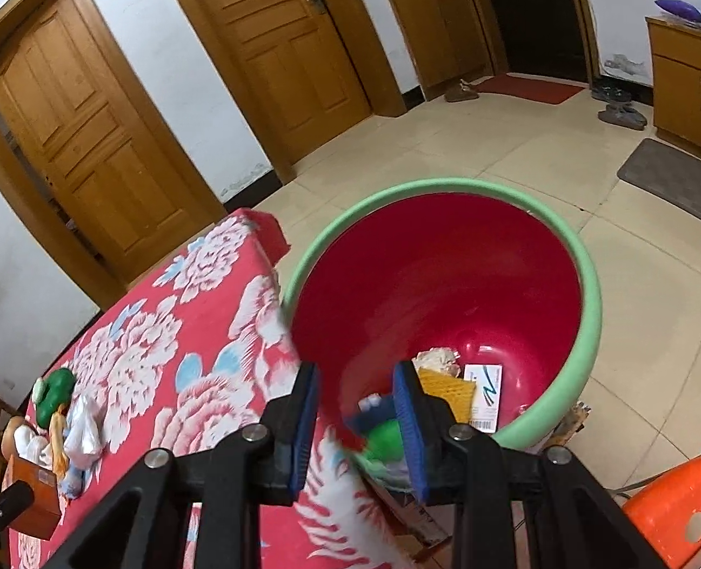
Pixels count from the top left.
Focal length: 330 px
> Point (496,70) is how far from the camera?
2.03 m
> For this image, determine the depth of point (221,210).
1.74 m
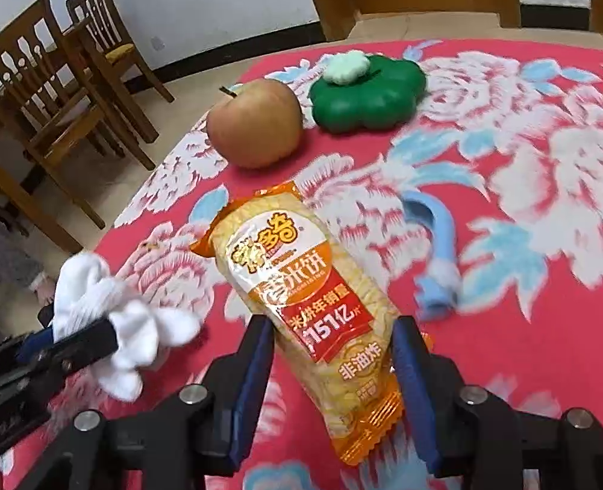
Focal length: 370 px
> Point (78,103) is how far from the camera?
1.27 m
> For this image, determine the depth of point (352,203).
0.23 m
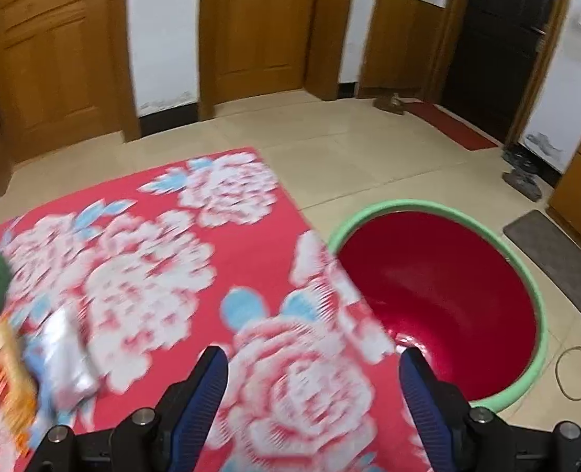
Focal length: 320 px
> Point (322,463) is how far from the camera?
0.15 m
> For this image, determine the depth of point (330,43).
1.91 m
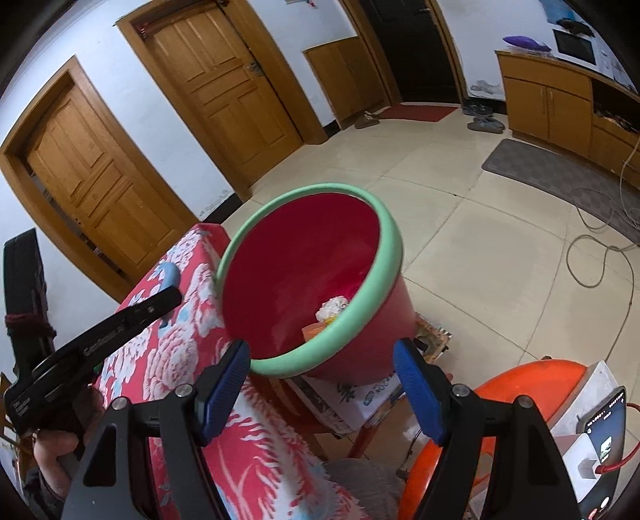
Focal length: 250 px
> Point (429,231) is how far from the camera?
0.89 m
> For this image, determine the depth of point (431,130).
1.42 m
